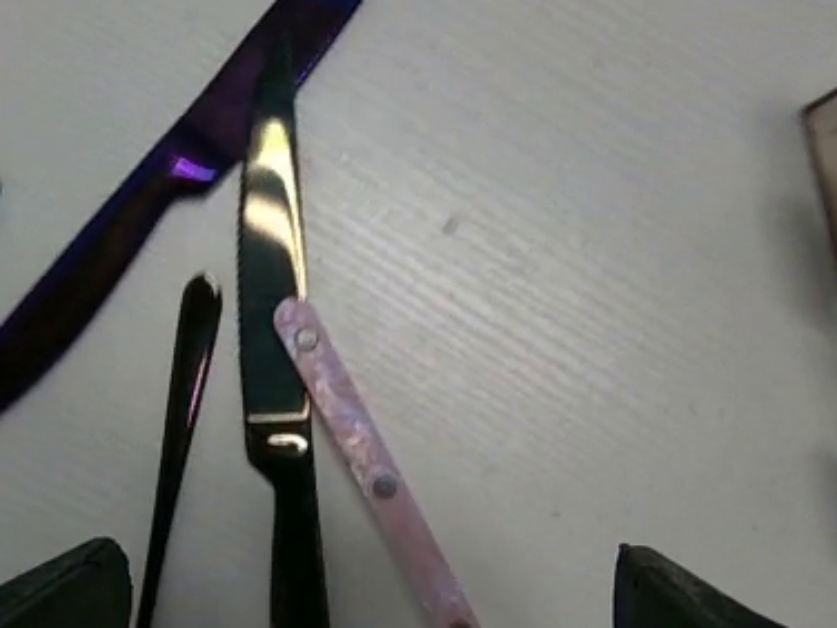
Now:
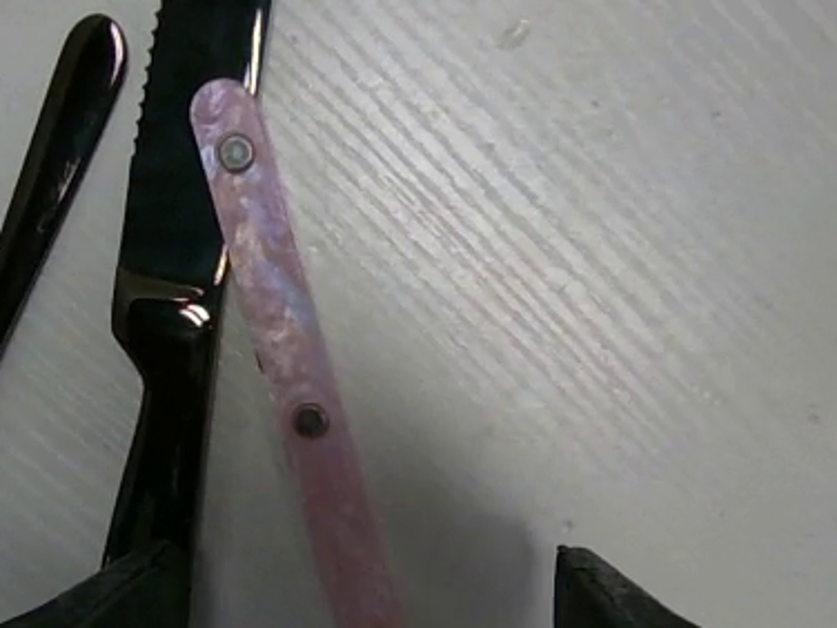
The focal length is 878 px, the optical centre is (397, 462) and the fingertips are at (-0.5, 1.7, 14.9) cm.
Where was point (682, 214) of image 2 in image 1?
[579, 308]
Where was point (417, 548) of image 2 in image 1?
[465, 551]
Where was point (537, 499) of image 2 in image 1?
[534, 504]
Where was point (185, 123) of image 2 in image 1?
[271, 328]
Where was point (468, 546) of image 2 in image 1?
[495, 542]
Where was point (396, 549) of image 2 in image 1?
[452, 555]
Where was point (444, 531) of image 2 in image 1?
[479, 536]
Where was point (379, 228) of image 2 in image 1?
[396, 360]
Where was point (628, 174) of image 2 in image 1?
[540, 291]
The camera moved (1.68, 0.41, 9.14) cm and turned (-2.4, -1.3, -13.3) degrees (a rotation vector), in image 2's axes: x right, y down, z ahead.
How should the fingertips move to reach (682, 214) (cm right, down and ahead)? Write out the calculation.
In image 1: (579, 308)
Lens distortion: small
Corrected for the turn = (579, 308) rotated by (2.4, 1.3, 13.3) degrees = (636, 318)
Disparity in y = 318 − 214 = 104 px
Pixels from centre = 318 − 462 = -144 px
Depth = (focal length × move down − pixels from centre × move ahead) / disparity = (878 × 0.41 − (-144) × 9.14) / 104 = (359.98 − (-1316.16)) / 104 = 1676.14 / 104 = 16.1 cm
Right of the camera = (x − centre x) × depth / focal length = (682 − 397) × 16.1 / 878 = 5.2 cm
Down from the camera = (y − centre y) × depth / focal length = (214 − 462) × 16.1 / 878 = -4.5 cm
From the fingertips = (right, down, depth) − fingertips = (5.2, -4.5, 16.1) − (-0.5, 1.7, 14.9) = (5.7, -6.2, 1.2) cm
Between the fingers? no
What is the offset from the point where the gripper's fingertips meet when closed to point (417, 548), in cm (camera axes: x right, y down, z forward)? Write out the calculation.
In image 1: (465, 551)
Lens distortion: small
Corrected for the turn = (465, 551) rotated by (2.4, 1.3, 13.3) degrees = (467, 530)
Disparity in x = 467 − 417 = 50 px
Pixels from centre = 467 − 397 = 70 px
Depth = (focal length × move right − pixels from centre × move ahead) / disparity = (878 × 1.68 − 70 × 9.14) / 50 = (1475.04 − 639.8) / 50 = 835.24 / 50 = 16.7 cm
Right of the camera = (x − centre x) × depth / focal length = (417 − 397) × 16.7 / 878 = 0.4 cm
Down from the camera = (y − centre y) × depth / focal length = (548 − 462) × 16.7 / 878 = 1.6 cm
From the fingertips = (right, down, depth) − fingertips = (0.4, 1.6, 16.7) − (-0.5, 1.7, 14.9) = (0.9, -0.1, 1.8) cm
Between the fingers? maybe
